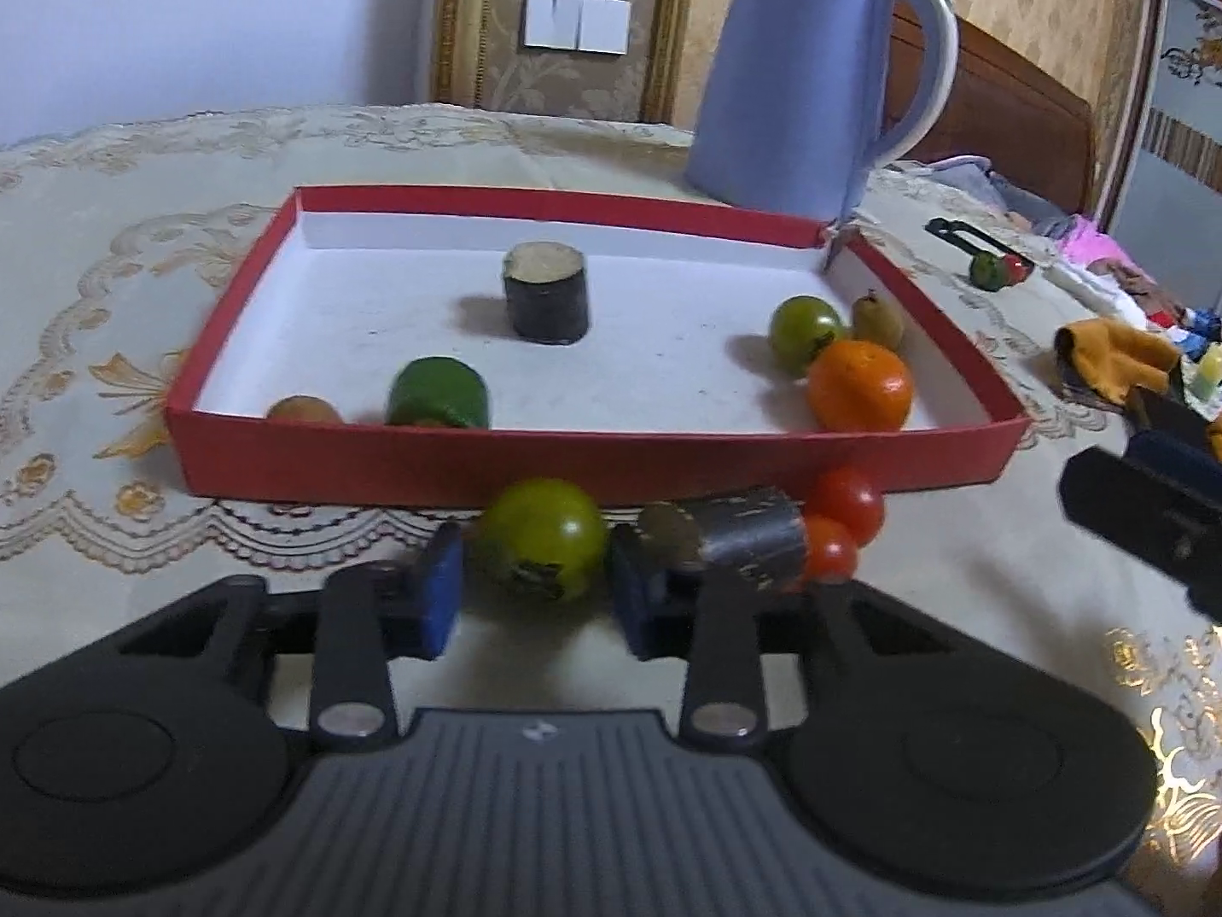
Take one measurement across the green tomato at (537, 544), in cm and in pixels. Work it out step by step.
True size ~ 2.7 cm
Edges: (522, 591), (560, 481)
Apparent size = sqrt((560 - 522)**2 + (591 - 481)**2) = 116 px
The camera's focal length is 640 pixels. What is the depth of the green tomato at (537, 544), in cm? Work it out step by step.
Depth = focal length * true size / apparent size = 640 * 2.7 / 116 = 14.9 cm
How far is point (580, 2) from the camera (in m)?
0.813
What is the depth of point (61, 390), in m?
0.198
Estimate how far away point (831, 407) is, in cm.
22.3
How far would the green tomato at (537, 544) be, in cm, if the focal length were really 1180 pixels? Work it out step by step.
Depth = focal length * true size / apparent size = 1180 * 2.7 / 116 = 27.5 cm
